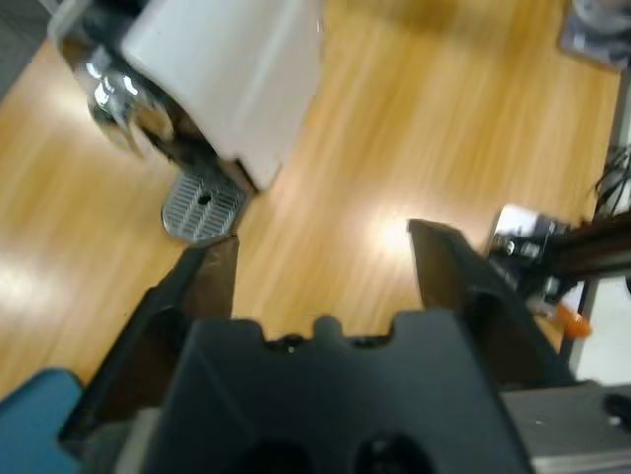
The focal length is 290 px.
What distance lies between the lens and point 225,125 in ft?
0.749

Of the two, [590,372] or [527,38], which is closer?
[590,372]

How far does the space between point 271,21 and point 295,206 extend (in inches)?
7.18

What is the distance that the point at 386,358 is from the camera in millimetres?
50

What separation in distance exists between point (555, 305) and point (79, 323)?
1.749 ft

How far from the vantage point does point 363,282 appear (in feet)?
1.127

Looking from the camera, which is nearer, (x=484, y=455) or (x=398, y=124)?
(x=484, y=455)

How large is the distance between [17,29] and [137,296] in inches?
82.00

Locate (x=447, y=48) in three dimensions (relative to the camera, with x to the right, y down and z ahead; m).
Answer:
(0.173, -0.286, 0.402)

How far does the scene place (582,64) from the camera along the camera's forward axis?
393 mm

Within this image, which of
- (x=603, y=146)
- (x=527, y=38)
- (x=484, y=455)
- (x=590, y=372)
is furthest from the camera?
(x=527, y=38)

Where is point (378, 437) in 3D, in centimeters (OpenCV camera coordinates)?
(0.8, 2.5, 4.1)

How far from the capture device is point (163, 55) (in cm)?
16.9

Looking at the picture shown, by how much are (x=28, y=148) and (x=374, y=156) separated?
1.538ft

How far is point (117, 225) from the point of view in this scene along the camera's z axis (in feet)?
1.193

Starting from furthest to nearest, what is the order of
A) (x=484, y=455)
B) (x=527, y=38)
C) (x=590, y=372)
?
(x=527, y=38), (x=590, y=372), (x=484, y=455)

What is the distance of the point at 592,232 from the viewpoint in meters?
0.242

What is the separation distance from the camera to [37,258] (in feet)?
1.175

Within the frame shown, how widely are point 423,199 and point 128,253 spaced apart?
1.205 ft

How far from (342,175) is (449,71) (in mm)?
209

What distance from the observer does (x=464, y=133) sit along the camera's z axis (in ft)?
1.236

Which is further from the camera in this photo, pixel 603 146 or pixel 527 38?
pixel 527 38

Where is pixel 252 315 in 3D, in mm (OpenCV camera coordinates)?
(-81, 69, 340)
